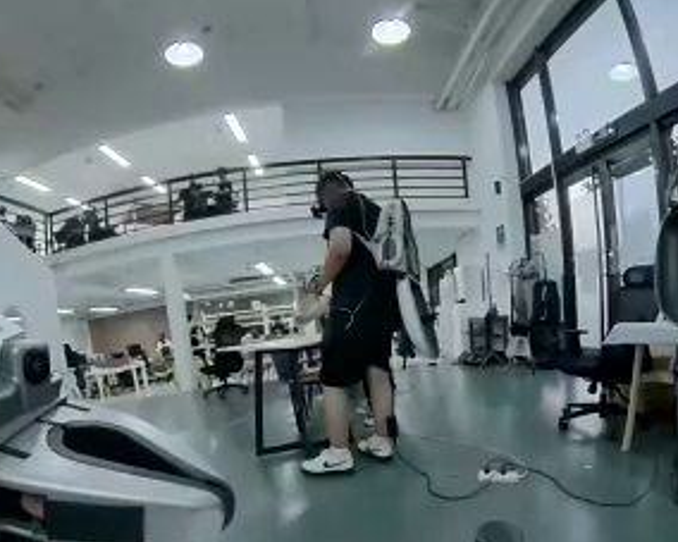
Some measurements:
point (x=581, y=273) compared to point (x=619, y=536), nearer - point (x=619, y=536)
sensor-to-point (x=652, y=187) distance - 9.7 ft
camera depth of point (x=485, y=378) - 13.9 ft
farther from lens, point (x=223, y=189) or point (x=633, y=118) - point (x=223, y=189)
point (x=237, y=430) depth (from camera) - 10.0 ft
